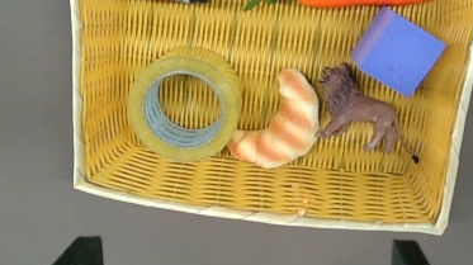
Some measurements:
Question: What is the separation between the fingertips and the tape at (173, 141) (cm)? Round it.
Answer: 36 cm.

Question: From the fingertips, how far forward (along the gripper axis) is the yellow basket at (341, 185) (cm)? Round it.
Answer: 36 cm.

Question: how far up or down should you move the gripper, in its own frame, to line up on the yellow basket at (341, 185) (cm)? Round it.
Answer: Down by 11 cm.

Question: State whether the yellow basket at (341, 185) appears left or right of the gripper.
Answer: Right.

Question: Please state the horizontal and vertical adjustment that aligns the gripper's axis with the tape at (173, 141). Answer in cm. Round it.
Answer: Left by 10 cm, then down by 5 cm.

